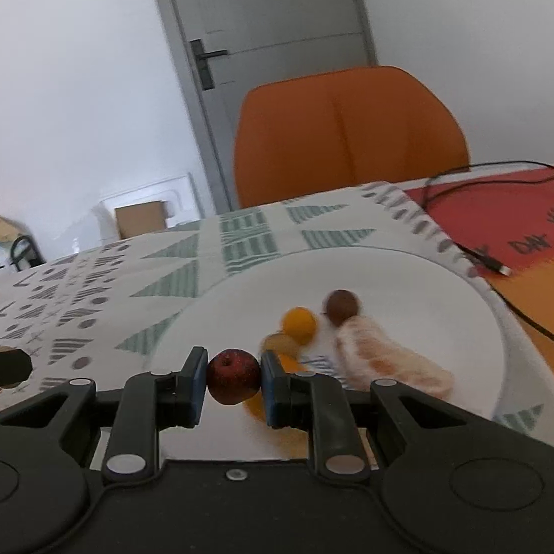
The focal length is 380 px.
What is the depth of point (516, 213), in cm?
33.5
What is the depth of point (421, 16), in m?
0.920
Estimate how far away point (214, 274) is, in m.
0.369
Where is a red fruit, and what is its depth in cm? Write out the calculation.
Location: (233, 376)
Endpoints: (233, 348), (233, 405)
Size in the image = 405 − 348 = 57 px
True size ≈ 1.9 cm
Distance = focal length × true size ÷ size in the image = 380 × 1.9 ÷ 57 = 12.7 cm
